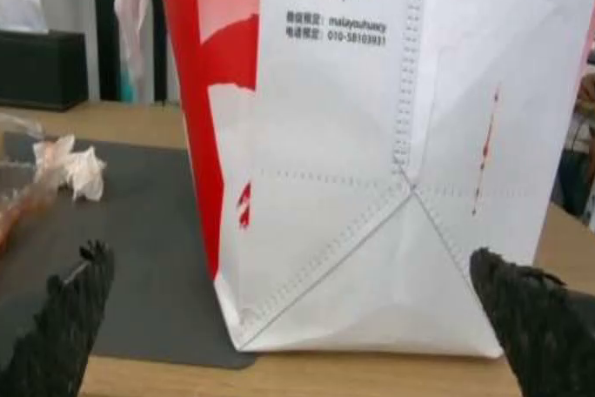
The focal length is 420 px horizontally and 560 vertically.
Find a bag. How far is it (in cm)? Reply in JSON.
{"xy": [394, 146], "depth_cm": 25.9}
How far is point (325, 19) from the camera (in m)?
0.24
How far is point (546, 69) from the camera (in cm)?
25.9
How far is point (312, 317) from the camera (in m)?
0.29
